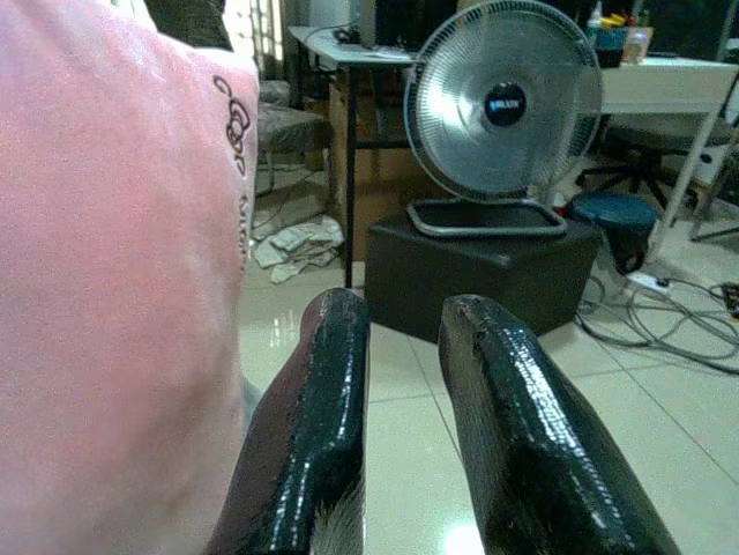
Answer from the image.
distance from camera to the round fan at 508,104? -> 97.7 cm
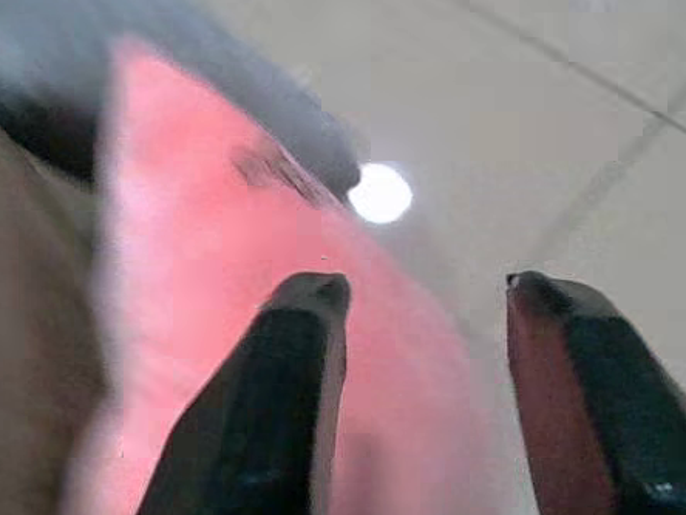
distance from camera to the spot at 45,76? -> 30.7 cm
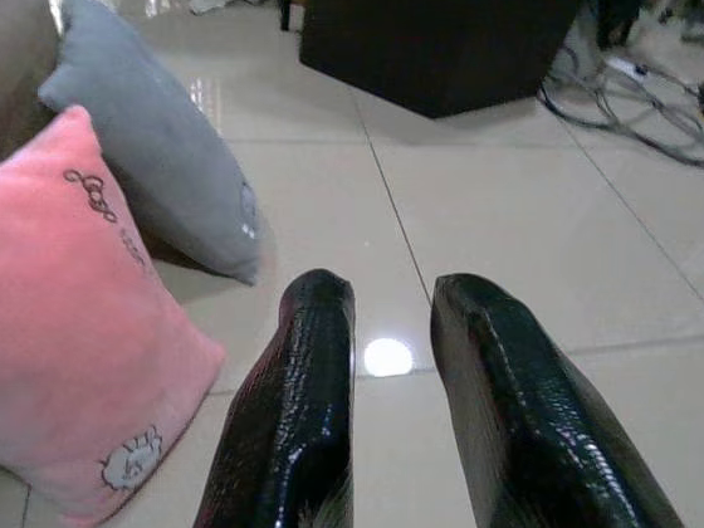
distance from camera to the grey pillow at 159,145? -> 59.0 cm
